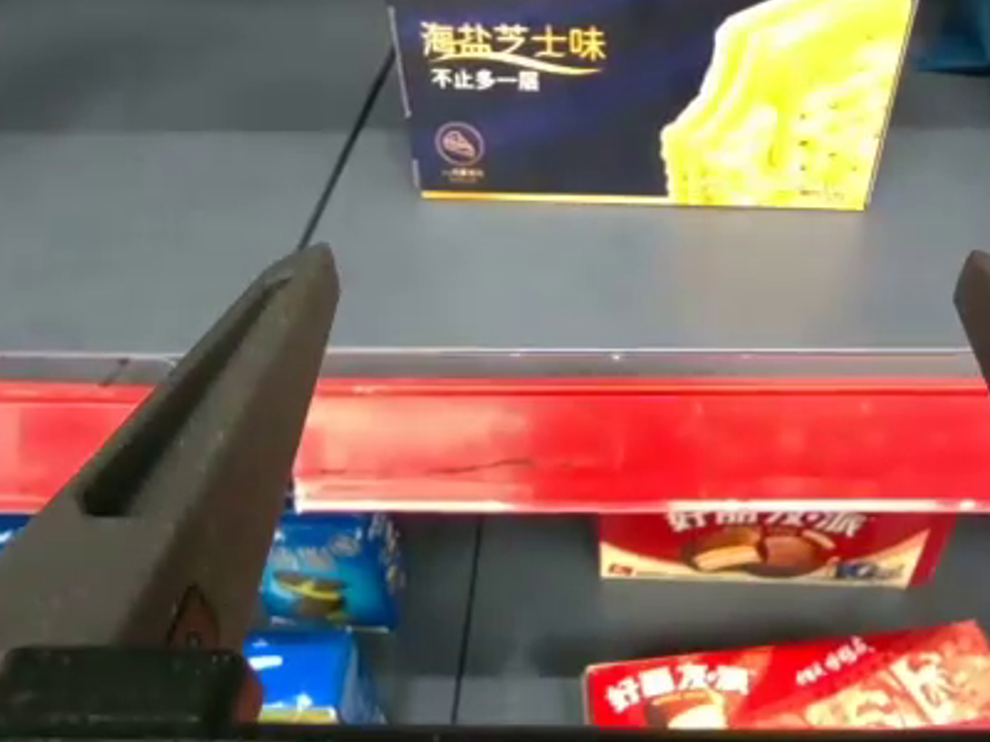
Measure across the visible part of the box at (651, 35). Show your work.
True size ≈ 18.0 cm
Endpoints: (395, 33), (905, 38)
Size in pixels = √((905 - 395)² + (38 - 33)²) = 510 px
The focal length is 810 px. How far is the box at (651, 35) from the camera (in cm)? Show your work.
Depth = focal length × true size / size in pixels = 810 × 18.0 / 510 = 28.6 cm
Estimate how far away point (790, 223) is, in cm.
30.9
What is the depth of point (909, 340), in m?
0.256
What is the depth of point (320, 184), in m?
0.321
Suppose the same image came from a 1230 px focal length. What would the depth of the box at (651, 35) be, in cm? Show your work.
Depth = focal length × true size / size in pixels = 1230 × 18.0 / 510 = 43.4 cm
